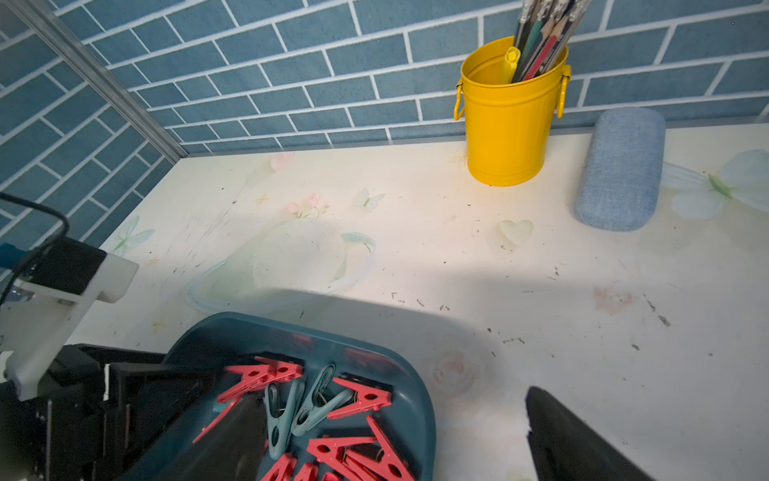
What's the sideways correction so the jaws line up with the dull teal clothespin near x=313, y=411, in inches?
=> 3 inches left.
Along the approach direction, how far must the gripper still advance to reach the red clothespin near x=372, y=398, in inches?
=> Around 4 inches.
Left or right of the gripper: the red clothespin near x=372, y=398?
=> Left.
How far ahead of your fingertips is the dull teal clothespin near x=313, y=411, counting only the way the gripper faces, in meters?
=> Around 0.09 meters.
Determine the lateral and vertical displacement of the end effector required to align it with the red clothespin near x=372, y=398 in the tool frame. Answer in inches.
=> 1 inch left, 5 inches down.
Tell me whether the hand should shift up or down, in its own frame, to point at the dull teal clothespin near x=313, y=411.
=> Down.
